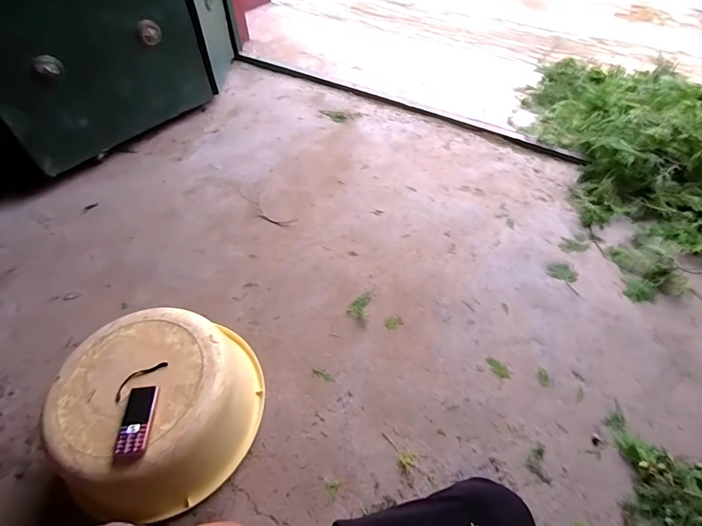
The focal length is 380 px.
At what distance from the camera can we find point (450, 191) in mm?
1336

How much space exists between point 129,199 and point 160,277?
0.393 metres

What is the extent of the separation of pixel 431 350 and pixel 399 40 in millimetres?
1734

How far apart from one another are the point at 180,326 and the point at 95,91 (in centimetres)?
96.5

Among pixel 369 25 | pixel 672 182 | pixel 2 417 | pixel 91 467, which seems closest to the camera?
pixel 91 467

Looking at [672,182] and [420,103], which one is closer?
[672,182]

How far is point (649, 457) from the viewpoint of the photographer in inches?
32.66

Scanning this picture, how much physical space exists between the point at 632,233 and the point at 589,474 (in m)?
0.754

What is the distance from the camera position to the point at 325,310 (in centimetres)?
107.1

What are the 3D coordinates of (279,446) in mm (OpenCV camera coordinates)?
(-158, 410, 859)

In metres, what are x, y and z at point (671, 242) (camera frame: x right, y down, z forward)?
(0.980, -0.063, 1.175)

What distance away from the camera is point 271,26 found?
2.107 meters

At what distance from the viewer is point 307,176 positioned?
1.389m

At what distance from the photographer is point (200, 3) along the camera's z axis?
1448mm

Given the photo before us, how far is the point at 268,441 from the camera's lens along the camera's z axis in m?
0.864

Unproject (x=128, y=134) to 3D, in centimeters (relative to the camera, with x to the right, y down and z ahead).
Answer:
(-86.2, -49.8, 148.9)

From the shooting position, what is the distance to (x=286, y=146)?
1479mm

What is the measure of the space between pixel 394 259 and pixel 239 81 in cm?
124.2

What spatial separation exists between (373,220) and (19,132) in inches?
44.73

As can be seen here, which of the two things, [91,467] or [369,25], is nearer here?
[91,467]

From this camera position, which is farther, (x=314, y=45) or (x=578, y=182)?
(x=314, y=45)

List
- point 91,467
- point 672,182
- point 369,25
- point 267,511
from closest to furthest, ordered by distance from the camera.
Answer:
point 91,467 < point 267,511 < point 672,182 < point 369,25

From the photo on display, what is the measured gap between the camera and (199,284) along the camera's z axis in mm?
1139
